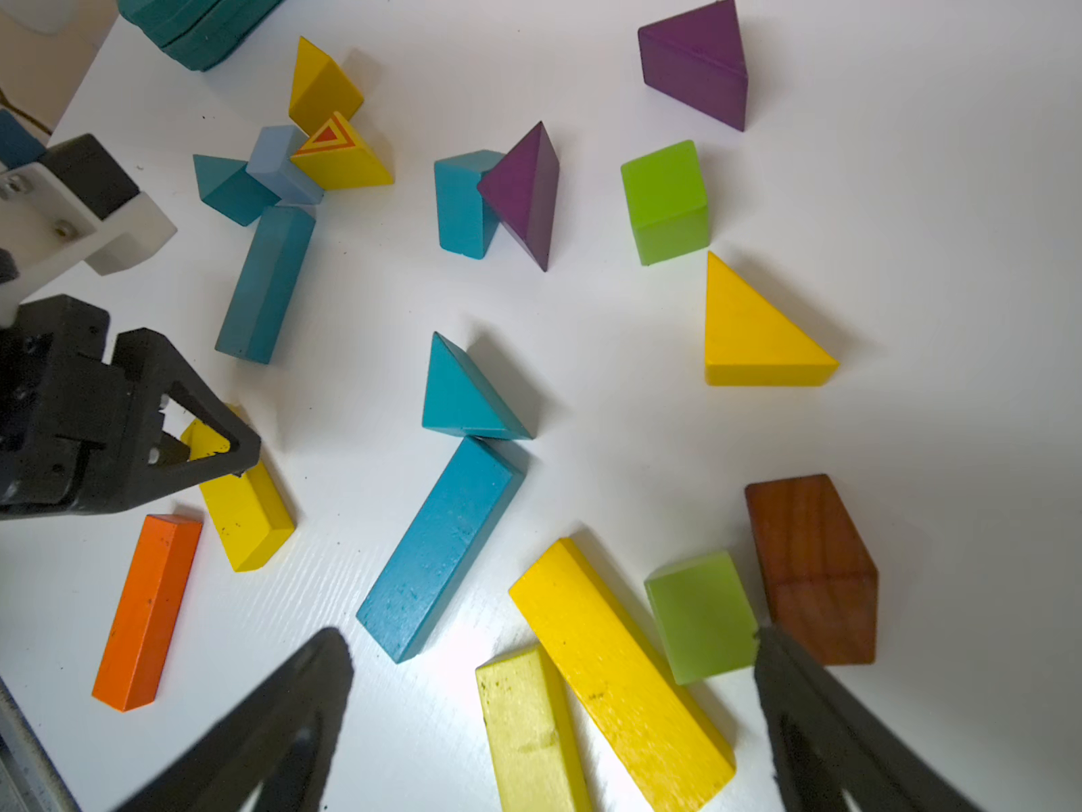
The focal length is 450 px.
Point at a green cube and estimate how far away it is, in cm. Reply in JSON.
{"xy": [704, 617], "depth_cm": 14.6}
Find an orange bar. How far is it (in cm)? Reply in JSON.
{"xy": [149, 610], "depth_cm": 24.3}
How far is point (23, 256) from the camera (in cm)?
18.7
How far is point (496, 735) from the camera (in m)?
0.17
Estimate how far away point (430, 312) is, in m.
0.24
